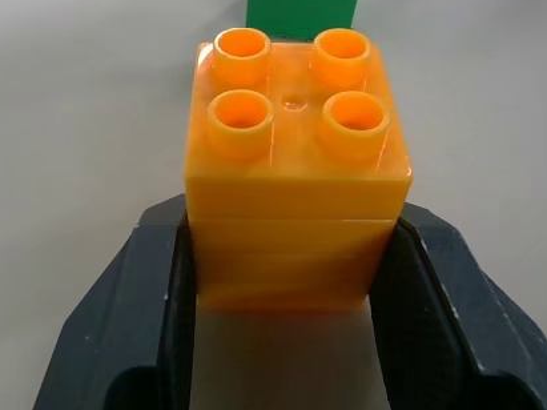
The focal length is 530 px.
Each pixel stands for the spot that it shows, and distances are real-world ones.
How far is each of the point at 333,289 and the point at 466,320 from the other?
1.12 inches

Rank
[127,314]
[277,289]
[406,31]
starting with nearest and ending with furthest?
1. [127,314]
2. [277,289]
3. [406,31]

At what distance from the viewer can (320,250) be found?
0.084 m

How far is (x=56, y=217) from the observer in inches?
4.20

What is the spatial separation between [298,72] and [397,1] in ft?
0.334

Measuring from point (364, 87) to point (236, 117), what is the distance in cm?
2.3

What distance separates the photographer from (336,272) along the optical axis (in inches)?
3.50

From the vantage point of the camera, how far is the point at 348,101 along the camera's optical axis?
77mm

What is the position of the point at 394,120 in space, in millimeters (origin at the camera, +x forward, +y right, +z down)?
(81, 18, -13)

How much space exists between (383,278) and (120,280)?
1.66 inches

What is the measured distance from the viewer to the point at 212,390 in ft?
0.274

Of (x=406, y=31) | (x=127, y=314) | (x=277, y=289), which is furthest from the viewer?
(x=406, y=31)

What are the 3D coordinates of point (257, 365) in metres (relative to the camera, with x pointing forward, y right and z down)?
(0.084, -0.003, 0.025)

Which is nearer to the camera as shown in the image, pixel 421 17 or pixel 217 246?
pixel 217 246

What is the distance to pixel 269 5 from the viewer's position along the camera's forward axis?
5.92 inches

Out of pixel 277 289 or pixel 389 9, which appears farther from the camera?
pixel 389 9

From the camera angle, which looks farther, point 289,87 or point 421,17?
point 421,17

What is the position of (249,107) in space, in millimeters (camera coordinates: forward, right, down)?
(77, -4, -14)

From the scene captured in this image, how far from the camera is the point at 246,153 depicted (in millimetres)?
73

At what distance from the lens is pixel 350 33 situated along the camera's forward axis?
0.087 meters

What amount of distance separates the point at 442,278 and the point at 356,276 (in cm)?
2.1

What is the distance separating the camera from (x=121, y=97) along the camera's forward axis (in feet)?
0.450

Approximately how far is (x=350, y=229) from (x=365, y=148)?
1.4 centimetres
